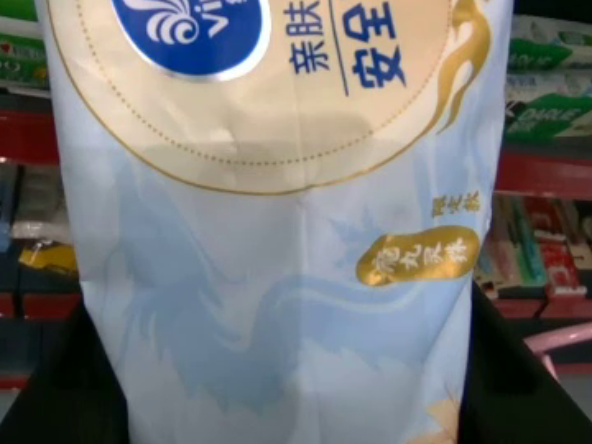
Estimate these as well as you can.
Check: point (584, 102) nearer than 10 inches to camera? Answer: No.
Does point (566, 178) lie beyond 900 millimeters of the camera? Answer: No.
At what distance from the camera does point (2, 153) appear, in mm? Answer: ~366 millimeters.
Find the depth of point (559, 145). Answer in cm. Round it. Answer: ~52 centimeters.
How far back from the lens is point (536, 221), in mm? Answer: ~1028 millimeters.
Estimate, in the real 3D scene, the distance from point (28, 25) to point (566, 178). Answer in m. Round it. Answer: ~0.47 meters.
